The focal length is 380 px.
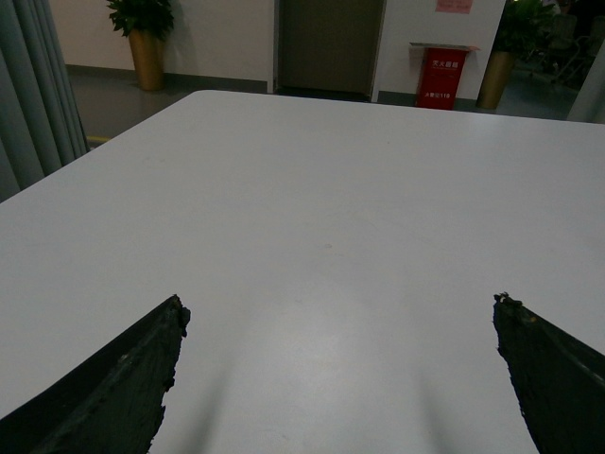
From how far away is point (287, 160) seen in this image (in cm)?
44.2

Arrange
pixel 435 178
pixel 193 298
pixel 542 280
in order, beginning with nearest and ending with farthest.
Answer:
1. pixel 193 298
2. pixel 542 280
3. pixel 435 178

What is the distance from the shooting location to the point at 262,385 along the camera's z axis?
0.598 ft

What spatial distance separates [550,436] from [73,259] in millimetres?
282

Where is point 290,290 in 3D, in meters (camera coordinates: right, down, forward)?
(-0.008, 0.037, 0.243)

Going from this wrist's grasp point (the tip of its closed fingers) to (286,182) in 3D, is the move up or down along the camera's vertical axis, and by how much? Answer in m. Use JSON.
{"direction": "up", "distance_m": 0.074}

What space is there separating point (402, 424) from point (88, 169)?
0.386m

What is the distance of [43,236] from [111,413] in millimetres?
273

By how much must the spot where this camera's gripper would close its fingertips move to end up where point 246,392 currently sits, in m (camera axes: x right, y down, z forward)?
(-0.036, 0.054, 0.077)

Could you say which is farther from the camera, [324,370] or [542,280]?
[542,280]

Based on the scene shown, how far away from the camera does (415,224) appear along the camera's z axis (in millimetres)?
327

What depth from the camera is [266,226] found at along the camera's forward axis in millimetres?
311

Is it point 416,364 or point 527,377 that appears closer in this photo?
point 527,377

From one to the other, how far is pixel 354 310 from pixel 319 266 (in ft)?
0.160

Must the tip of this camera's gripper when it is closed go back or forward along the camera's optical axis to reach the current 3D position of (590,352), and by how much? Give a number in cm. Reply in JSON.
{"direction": "back", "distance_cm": 2.4}

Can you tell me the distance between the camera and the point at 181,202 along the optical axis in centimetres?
34.1

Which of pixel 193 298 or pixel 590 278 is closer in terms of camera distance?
pixel 193 298

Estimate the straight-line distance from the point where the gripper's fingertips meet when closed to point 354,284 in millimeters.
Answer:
153

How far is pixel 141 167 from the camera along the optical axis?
404 mm

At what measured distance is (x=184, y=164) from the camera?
41.9 cm

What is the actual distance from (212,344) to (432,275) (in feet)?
0.514

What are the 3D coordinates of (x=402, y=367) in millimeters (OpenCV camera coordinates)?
(52, 70, 196)

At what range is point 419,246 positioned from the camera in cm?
29.8

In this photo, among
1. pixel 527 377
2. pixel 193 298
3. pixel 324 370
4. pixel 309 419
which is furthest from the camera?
pixel 193 298

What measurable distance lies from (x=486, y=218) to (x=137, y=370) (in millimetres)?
340

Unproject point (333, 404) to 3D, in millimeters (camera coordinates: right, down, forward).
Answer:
(14, 80, 175)

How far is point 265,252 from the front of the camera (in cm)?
28.0
